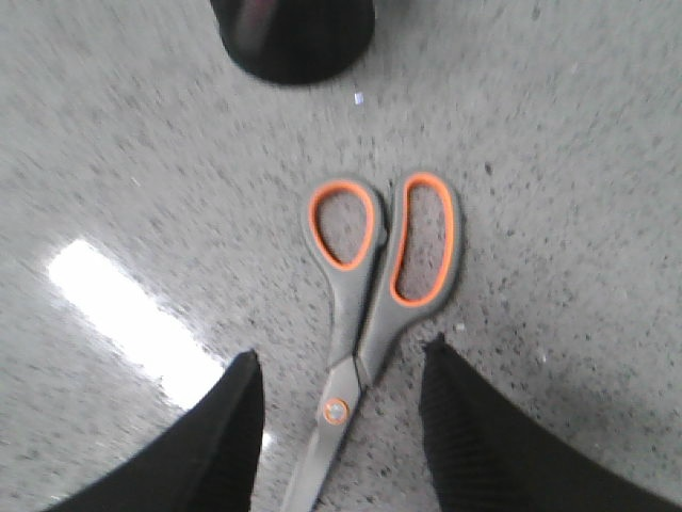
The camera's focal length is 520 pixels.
**Where's the scissors relative to the claw, left or right?**
right

**How much more forward travel do the fingers need to be level with the scissors in centimetres? Just the number.**
11.4

